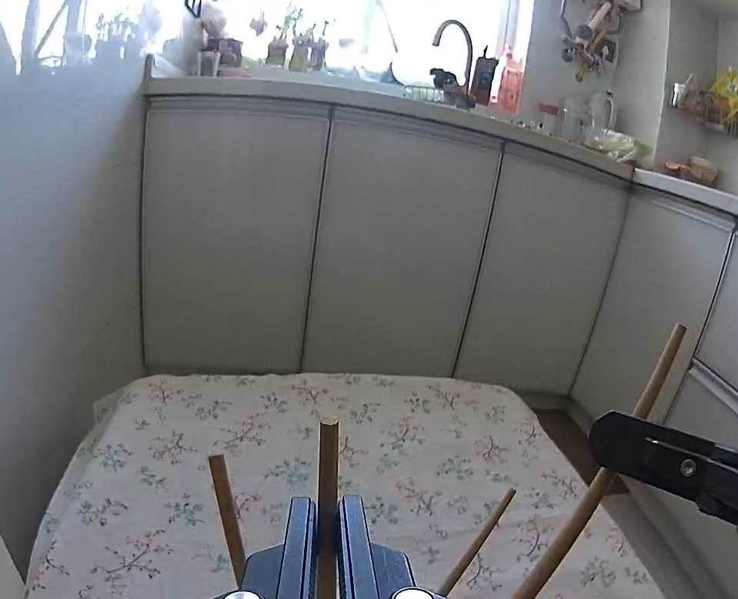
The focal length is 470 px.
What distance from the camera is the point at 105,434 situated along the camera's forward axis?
1.488 feet

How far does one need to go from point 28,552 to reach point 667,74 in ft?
6.628

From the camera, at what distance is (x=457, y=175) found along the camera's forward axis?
105.8cm

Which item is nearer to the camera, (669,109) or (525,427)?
(525,427)

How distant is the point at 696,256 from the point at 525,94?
90.9 centimetres

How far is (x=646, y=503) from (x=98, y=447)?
1.170 m

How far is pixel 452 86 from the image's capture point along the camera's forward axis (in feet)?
4.421

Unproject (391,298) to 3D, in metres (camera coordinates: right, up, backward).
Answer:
(0.053, 0.002, -1.130)

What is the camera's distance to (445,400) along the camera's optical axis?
67.2 centimetres

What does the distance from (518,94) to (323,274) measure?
3.432ft

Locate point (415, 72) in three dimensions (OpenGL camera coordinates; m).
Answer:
(0.153, 0.705, -1.343)

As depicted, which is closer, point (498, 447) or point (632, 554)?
point (632, 554)

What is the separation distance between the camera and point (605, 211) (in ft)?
3.739

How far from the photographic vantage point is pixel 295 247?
105.1cm

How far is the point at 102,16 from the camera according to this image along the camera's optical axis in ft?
1.879

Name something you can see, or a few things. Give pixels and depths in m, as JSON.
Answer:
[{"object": "floral-clothed table", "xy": [172, 463], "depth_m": 0.454}]

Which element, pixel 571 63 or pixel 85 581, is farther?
pixel 571 63

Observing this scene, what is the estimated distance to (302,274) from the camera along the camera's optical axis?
3.528 ft
